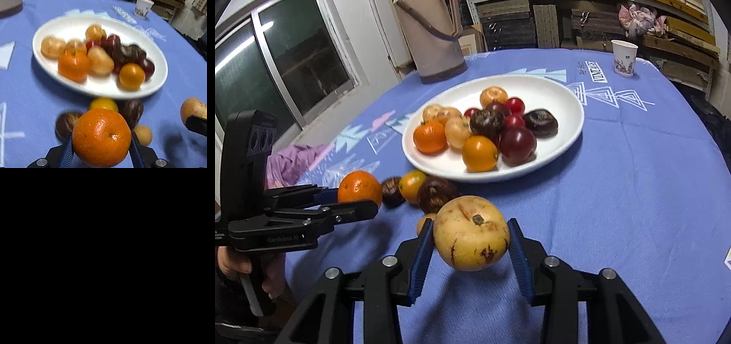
From this vantage point, how far off is the orange at (101, 138)? Use centimetres.
Answer: 8.9
26 centimeters — is the blue tablecloth at (12, 103) closer than that to the camera?
Answer: Yes
How far is the point at (93, 159) from where the picture was taken? Use centimetres.
Answer: 8.7
Along the viewing direction, how far away is the point at (28, 132)? Use centimetres.
Answer: 15.1
